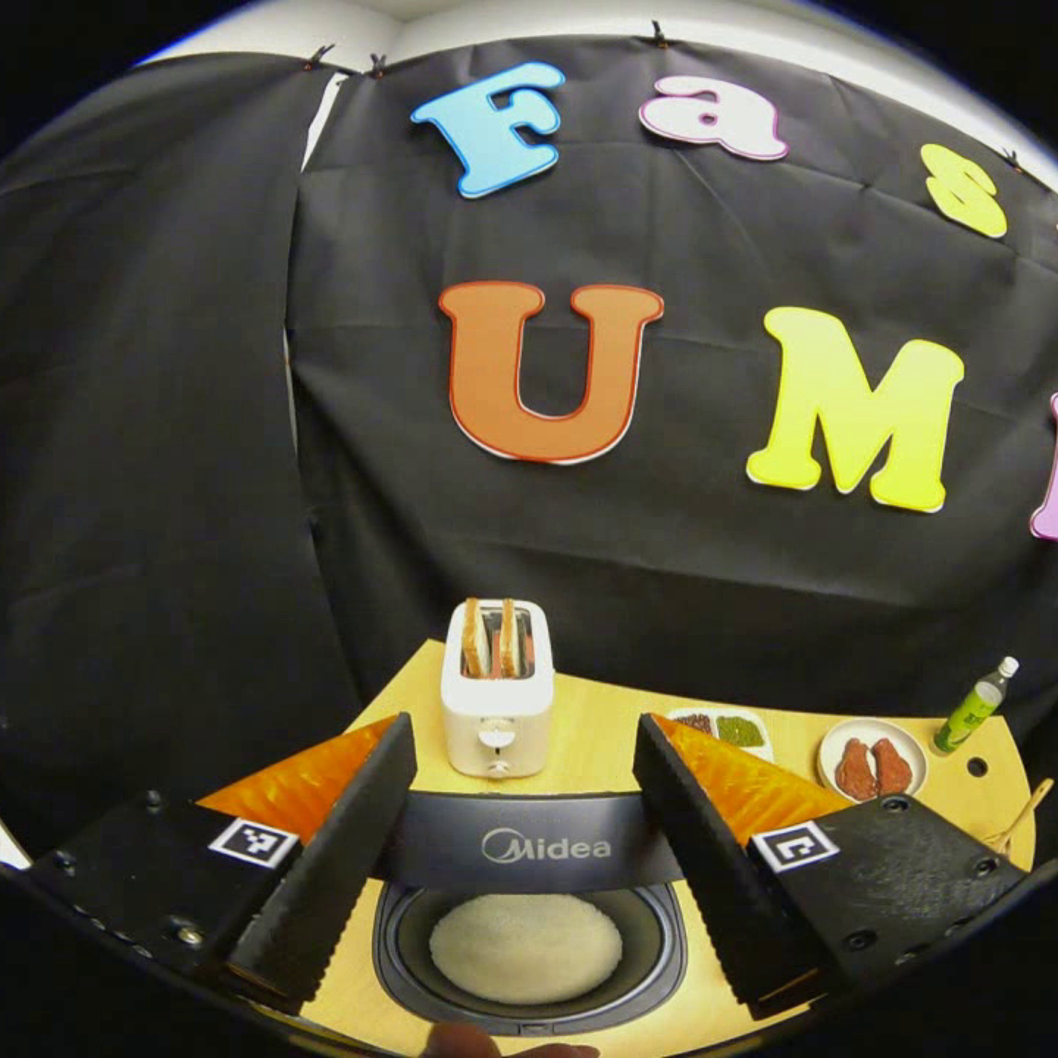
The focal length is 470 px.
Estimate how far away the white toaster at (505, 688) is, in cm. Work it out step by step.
Real span ≈ 10.7 cm
Edges: (441, 687), (553, 690)
Apparent span = sqrt((553 - 441)^2 + (690 - 687)^2) = 112 px
Depth = focal length * real span / apparent span = 470 * 10.7 / 112 = 44.9 cm
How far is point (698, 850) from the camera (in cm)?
7.9
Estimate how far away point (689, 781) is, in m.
0.10
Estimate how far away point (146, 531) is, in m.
0.47
